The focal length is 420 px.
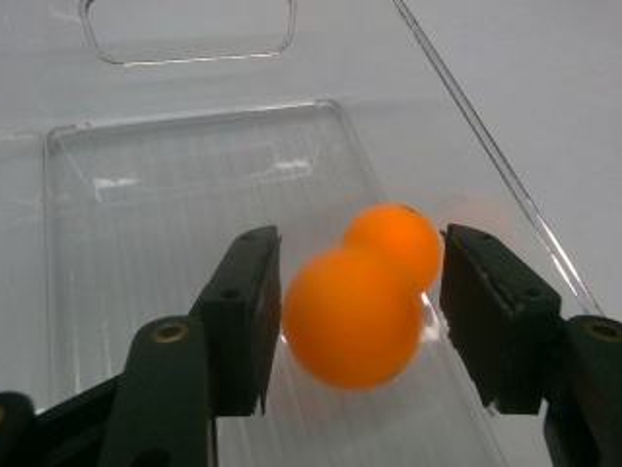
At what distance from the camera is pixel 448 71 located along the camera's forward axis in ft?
0.906

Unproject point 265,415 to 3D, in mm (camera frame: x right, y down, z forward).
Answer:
(-17, 69, 160)

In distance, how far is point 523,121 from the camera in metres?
0.264

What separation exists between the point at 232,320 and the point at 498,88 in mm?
269

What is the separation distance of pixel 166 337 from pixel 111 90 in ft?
0.648

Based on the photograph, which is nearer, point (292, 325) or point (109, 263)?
point (292, 325)

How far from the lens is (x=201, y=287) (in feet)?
0.590

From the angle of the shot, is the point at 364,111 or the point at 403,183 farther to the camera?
the point at 364,111

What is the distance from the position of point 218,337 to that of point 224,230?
0.410 ft

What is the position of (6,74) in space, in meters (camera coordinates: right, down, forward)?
(-0.155, -0.081, 0.218)

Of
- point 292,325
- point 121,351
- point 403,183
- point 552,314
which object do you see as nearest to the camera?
point 552,314

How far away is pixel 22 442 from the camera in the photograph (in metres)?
0.053

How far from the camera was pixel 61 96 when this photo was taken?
0.710 feet

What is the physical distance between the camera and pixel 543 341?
0.231 feet

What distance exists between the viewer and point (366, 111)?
0.805 feet

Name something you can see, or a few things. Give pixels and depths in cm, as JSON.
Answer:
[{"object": "orange ball", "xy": [350, 316], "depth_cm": 8.5}, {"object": "handle cut-out", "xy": [185, 34], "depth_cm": 25.3}]

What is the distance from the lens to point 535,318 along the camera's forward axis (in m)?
0.069

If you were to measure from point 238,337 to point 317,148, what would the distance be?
167 millimetres
